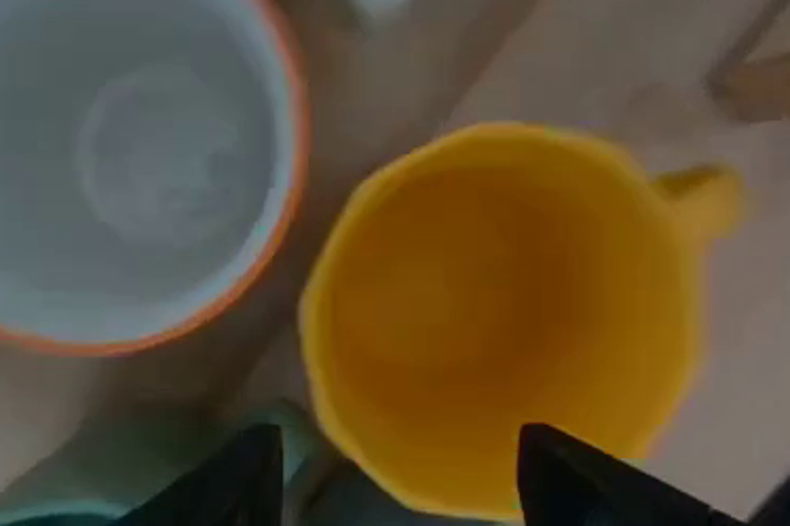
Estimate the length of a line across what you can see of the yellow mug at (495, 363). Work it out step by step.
Real size ≈ 8.7 cm
Edges: (459, 517), (551, 131)
Size in the image = √((551 − 459)² + (517 − 131)²) = 397 px
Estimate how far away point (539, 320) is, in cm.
21.0
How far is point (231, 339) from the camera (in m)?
0.241
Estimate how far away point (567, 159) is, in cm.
15.0
